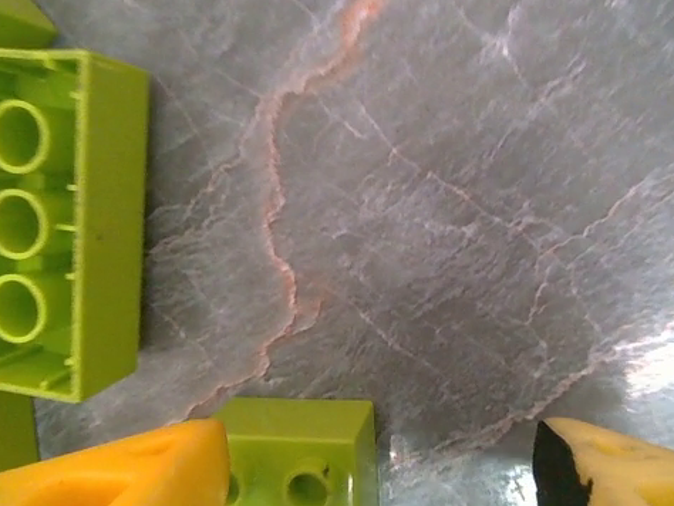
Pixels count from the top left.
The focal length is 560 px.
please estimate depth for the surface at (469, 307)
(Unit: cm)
11.0 centimetres
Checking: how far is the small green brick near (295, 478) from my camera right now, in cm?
10.2 centimetres
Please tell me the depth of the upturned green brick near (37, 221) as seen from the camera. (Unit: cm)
11.3 centimetres
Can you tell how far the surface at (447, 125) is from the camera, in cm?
10.6 centimetres
